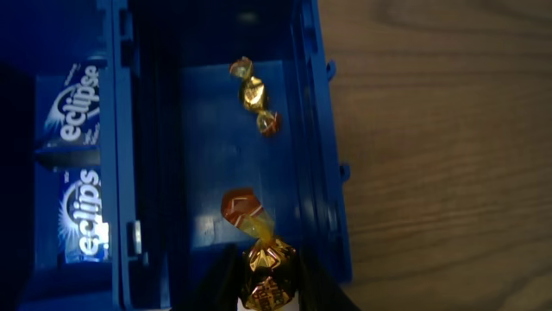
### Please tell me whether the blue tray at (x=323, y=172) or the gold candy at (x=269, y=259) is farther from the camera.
the blue tray

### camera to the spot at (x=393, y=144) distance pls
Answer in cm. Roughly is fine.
22 centimeters

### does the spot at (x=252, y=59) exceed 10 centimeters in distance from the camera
yes

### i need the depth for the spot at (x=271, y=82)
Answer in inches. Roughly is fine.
9 inches

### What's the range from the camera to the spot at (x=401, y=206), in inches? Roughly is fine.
9 inches

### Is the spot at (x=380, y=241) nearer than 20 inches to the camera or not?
yes

